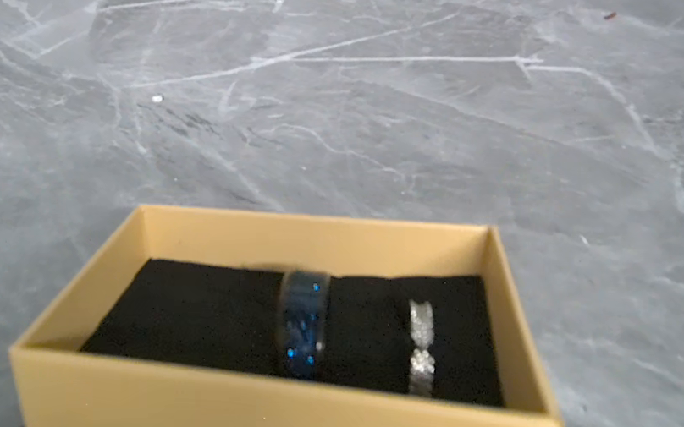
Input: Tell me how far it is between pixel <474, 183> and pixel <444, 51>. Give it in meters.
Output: From pixel <474, 183> to pixel <444, 51> it is 0.051m.
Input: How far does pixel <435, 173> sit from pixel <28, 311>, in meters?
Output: Going straight from pixel <28, 311> to pixel <435, 173> covers 0.113m.
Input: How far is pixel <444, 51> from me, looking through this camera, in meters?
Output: The photo places pixel <444, 51> at a depth of 0.196m.
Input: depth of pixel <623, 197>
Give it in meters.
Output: Along the camera's viewing axis, pixel <623, 197> is 0.173m out.
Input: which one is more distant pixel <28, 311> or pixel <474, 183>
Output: Of pixel <28, 311> and pixel <474, 183>, the more remote from the camera is pixel <474, 183>.
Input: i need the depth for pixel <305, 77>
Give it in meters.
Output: The z-distance from the camera to pixel <305, 77> is 0.183m.
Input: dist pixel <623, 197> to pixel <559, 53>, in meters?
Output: As the crow flies, pixel <623, 197> to pixel <559, 53> is 0.055m.
